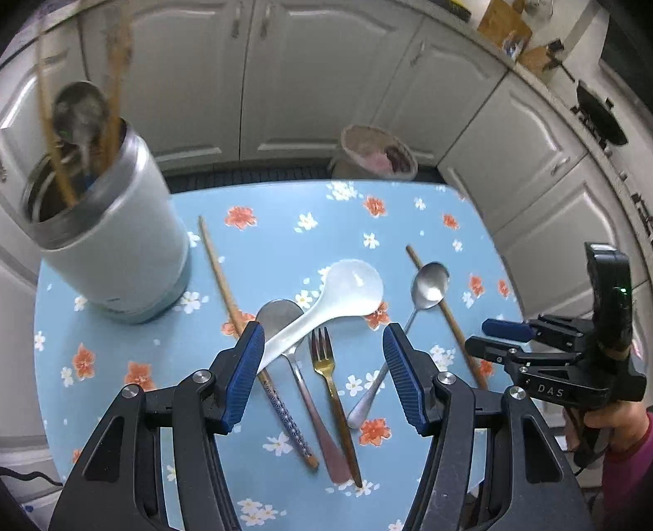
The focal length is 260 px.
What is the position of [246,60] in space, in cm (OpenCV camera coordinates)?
(-20.9, -54.2, 49.0)

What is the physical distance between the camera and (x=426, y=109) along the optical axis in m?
0.79

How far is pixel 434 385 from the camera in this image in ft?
0.24

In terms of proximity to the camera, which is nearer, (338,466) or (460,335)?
(338,466)

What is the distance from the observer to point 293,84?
60.8 centimetres

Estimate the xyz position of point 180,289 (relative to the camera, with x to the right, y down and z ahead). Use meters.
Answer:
(-0.116, 0.019, 0.181)

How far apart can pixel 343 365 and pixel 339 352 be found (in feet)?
0.04

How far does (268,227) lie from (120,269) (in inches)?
5.72

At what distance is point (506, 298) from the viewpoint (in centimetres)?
28.9

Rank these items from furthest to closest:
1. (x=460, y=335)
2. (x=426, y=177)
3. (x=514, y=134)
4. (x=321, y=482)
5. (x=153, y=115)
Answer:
(x=426, y=177) > (x=514, y=134) > (x=153, y=115) > (x=460, y=335) > (x=321, y=482)

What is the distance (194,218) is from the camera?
21.9 cm

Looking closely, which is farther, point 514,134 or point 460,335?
point 514,134

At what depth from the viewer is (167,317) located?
0.576ft

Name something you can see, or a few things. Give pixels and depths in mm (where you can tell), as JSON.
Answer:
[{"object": "plain chopstick", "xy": [448, 315], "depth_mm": 245}, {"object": "white ladle", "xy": [338, 291], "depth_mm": 217}, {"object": "gold fork", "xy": [330, 378], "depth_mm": 189}, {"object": "patterned chopstick", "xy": [239, 327]}, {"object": "grey holder", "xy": [115, 254], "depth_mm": 100}, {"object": "steel spoon", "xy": [278, 316], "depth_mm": 183}]

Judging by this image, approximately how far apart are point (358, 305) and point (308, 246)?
0.235ft

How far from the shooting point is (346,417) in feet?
0.59

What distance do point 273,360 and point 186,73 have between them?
28.29 inches

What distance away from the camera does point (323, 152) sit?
0.90 meters
